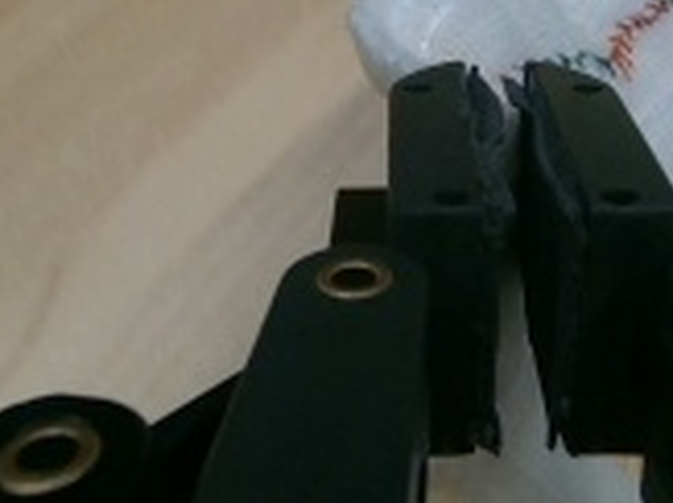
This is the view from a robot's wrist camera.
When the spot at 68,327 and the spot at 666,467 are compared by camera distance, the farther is the spot at 68,327.
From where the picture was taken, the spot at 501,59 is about 0.119 m away.
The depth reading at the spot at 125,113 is 0.188 m.
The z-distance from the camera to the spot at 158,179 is 0.180 m.
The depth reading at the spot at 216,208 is 0.176 m.
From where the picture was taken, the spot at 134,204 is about 0.178 m away.
